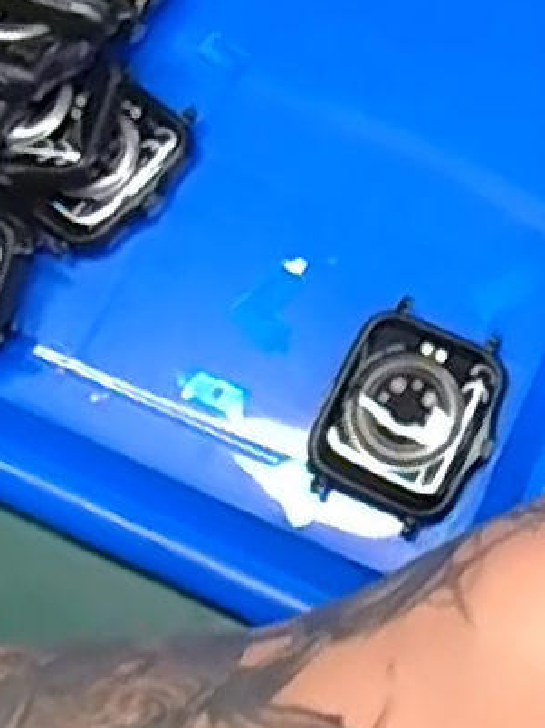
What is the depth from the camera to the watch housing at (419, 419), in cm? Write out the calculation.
Edge pixels: (495, 344), (401, 534)
Real size parallel to the image plane ≈ 4.9 cm
Apparent size = √((495 − 401)² + (534 − 344)²) = 212 px
Focal length ≈ 1240 px
Depth = focal length × real size ÷ apparent size = 1240 × 4.9 ÷ 212 = 28.7 cm
